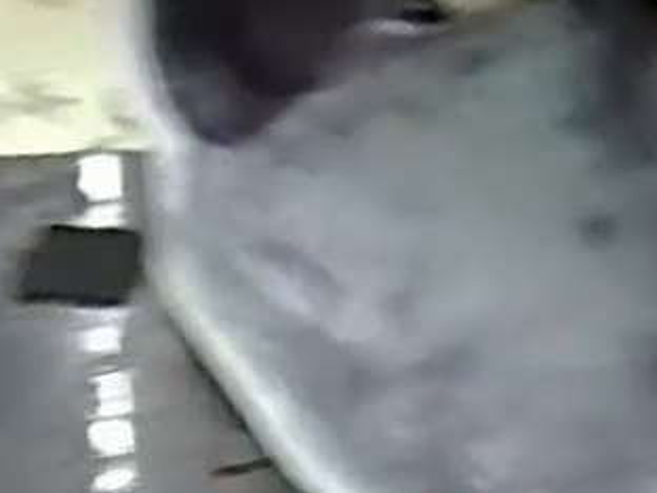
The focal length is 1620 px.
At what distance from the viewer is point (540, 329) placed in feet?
1.486

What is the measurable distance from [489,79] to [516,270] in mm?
68

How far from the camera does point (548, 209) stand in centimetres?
46.7

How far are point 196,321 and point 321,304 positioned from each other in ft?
0.120

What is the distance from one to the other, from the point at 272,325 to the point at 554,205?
0.088 metres

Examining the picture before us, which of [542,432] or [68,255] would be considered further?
[68,255]

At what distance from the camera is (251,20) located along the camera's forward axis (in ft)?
1.699

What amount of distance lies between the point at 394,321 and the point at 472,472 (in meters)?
0.052

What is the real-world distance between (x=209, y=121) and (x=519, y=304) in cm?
11.4

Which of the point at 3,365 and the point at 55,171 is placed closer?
the point at 3,365

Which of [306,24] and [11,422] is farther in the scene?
[306,24]

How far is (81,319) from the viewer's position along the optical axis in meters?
0.480

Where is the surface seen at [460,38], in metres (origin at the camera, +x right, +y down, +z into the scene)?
(0.042, -0.067, 0.517)

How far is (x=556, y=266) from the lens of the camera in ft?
1.511

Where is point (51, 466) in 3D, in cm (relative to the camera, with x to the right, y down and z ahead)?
(-7.4, 5.9, 44.6)

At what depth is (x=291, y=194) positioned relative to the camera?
487 mm

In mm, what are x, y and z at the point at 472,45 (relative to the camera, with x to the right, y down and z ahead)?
(46, -64, 512)

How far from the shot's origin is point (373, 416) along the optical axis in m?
0.446

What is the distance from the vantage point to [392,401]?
44.8cm

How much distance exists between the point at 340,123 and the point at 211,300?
7.2cm

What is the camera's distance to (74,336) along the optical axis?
18.69 inches
